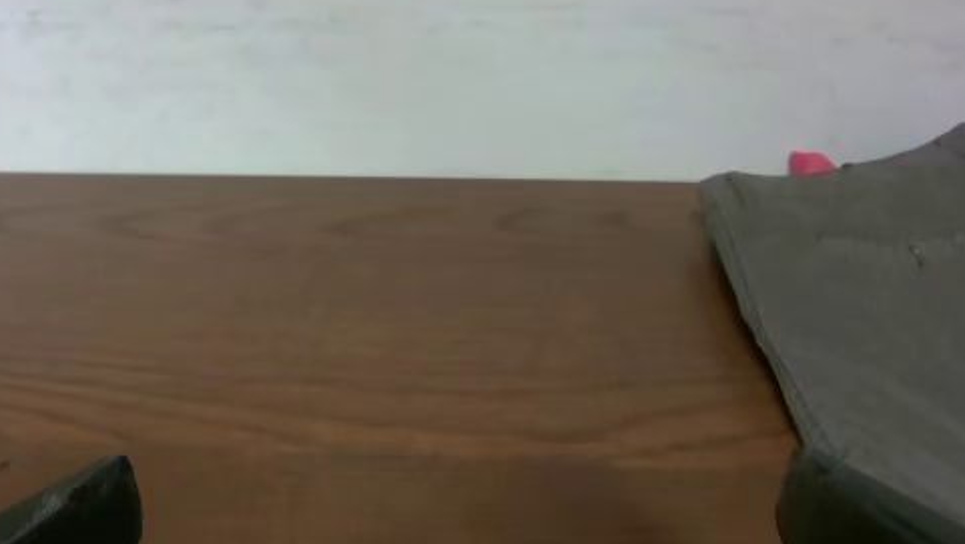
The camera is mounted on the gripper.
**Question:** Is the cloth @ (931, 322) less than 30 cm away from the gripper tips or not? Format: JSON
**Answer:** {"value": false}

